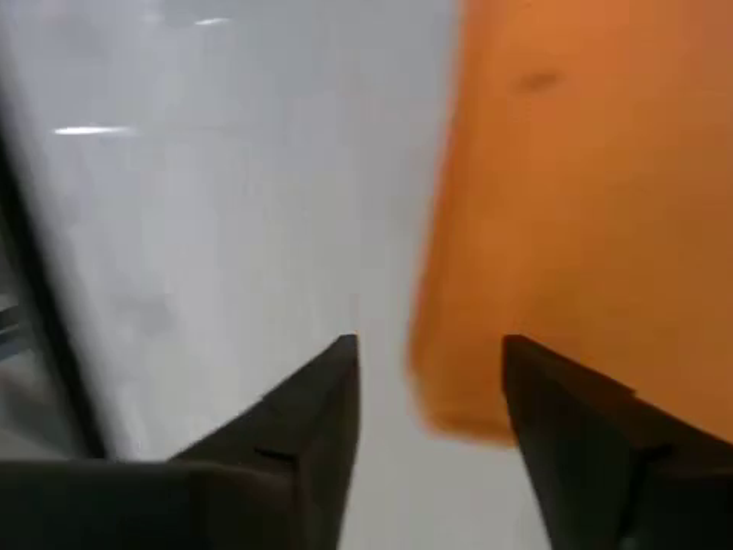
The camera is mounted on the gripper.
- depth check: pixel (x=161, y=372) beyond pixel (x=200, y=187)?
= Yes.
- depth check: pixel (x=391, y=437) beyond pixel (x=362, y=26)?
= Yes.
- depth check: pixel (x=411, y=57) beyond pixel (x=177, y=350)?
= No.
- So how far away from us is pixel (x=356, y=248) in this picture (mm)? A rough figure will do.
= 154
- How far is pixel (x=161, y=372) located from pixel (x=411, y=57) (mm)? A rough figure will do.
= 190
